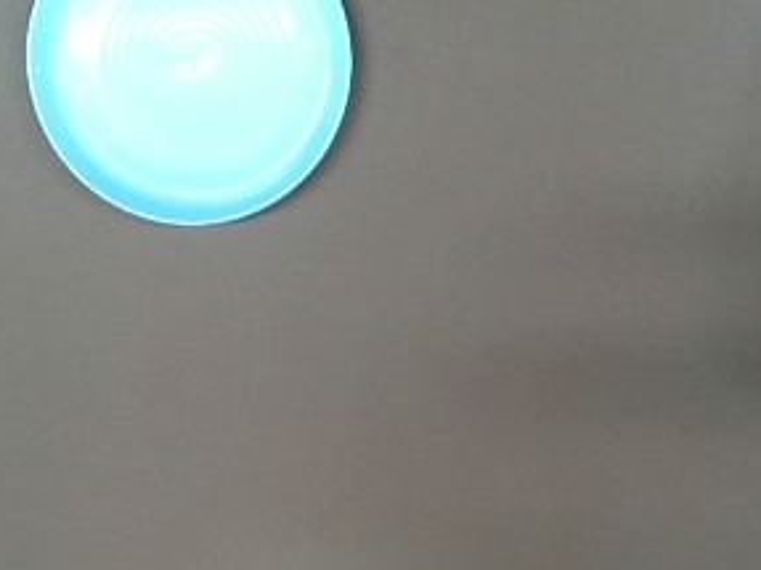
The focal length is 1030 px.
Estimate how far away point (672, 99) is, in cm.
59.4
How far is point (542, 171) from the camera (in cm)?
60.3
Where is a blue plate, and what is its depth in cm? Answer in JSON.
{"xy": [186, 59], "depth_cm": 59.1}
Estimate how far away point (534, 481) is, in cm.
63.3
